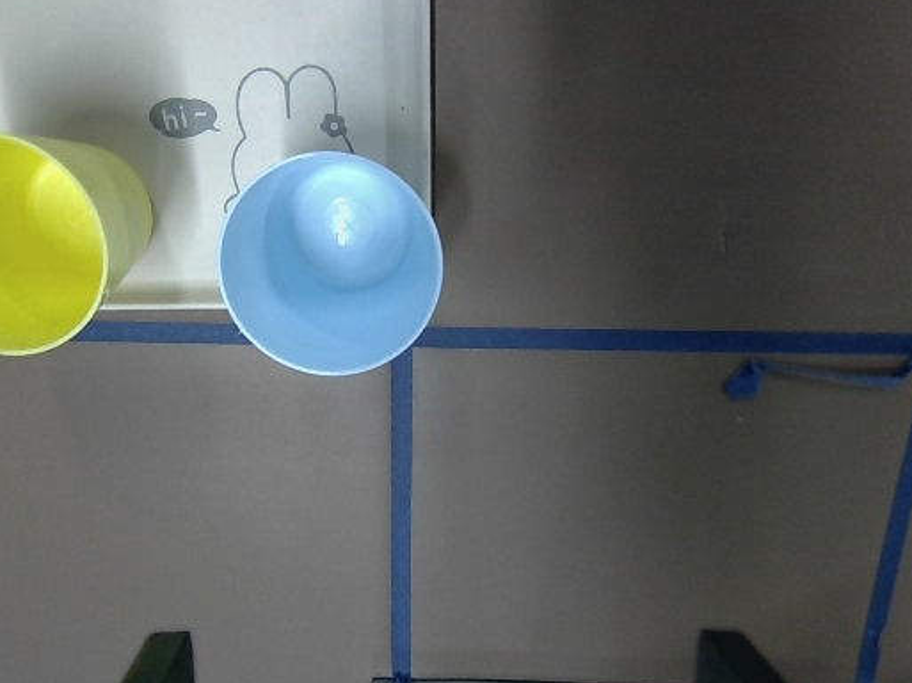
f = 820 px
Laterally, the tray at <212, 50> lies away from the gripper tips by 9 cm left.
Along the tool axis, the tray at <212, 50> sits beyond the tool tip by 19 cm.
